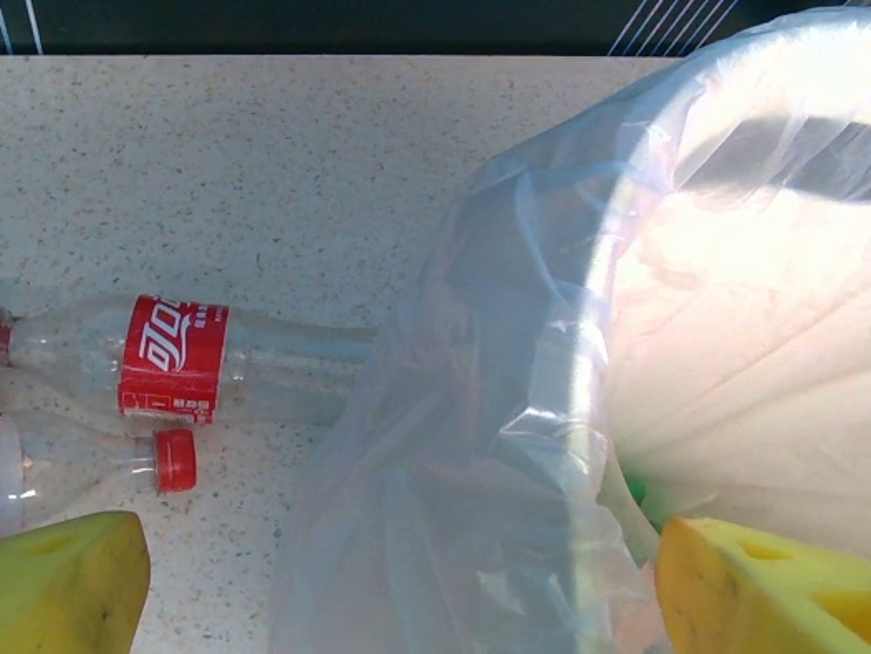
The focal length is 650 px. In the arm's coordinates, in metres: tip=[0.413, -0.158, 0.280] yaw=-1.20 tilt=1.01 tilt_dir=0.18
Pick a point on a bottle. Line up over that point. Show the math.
Bottle: at (149, 356)
Spot straight below the gripper: (239, 635)
Gap right in the image ≈ -0.062 m
Gap up in the image ≈ 0.114 m
Image right, in the arm's axes = (cos(yaw), sin(yaw)) = (cos(-1.20), sin(-1.20)) = (0.362, -0.932)
Image up, in the arm's axes = (-sin(yaw), cos(yaw)) = (0.932, 0.362)
Move = gap right × image right + gap up × image up = -0.062 × (0.362, -0.932) + 0.114 × (0.932, 0.362) = (0.084, 0.099) m
Goal = tip + move = (0.413, -0.158) + (0.084, 0.099) = (0.497, -0.059) m
Length of the move = √(0.084² + 0.099²) = 0.130 m
Already lined up (within 0.02 m)? 0.130 ≥ 0.02, so no
